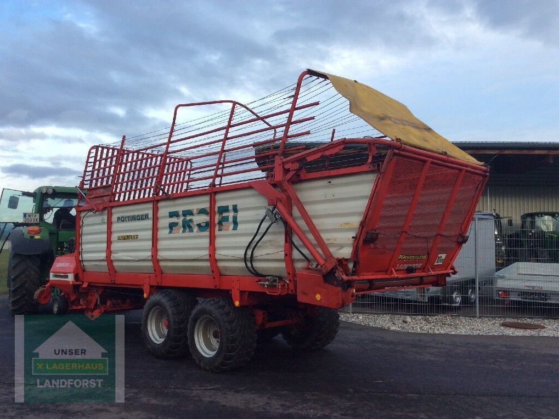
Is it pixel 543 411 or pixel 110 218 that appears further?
pixel 110 218

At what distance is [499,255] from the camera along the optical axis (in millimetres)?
10549

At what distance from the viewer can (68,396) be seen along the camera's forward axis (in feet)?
17.6

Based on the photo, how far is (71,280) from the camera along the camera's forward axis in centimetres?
872

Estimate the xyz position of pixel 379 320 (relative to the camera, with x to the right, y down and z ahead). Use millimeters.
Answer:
(2083, 2293, 10517)

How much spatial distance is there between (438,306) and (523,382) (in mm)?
4817

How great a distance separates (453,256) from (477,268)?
4418mm

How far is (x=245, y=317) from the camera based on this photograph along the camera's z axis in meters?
6.16

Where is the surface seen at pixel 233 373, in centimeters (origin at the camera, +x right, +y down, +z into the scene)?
(-55, 200, 616)

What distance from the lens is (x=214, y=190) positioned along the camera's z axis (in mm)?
6363

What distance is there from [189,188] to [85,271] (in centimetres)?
289

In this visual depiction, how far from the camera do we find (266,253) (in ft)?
19.0

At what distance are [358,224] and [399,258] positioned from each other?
869 mm

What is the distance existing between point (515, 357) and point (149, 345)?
5203mm

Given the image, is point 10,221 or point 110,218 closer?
point 110,218

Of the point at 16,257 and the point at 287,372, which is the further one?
the point at 16,257

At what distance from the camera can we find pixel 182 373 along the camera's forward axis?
622 cm

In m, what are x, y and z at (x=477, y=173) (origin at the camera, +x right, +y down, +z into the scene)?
(2.34, -0.43, 5.99)

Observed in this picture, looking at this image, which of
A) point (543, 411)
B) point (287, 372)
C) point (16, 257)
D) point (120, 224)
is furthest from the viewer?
point (16, 257)

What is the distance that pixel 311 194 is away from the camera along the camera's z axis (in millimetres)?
5469

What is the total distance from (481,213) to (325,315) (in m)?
7.04

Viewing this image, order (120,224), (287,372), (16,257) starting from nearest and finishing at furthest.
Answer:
(287,372), (120,224), (16,257)

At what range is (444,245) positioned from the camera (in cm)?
619
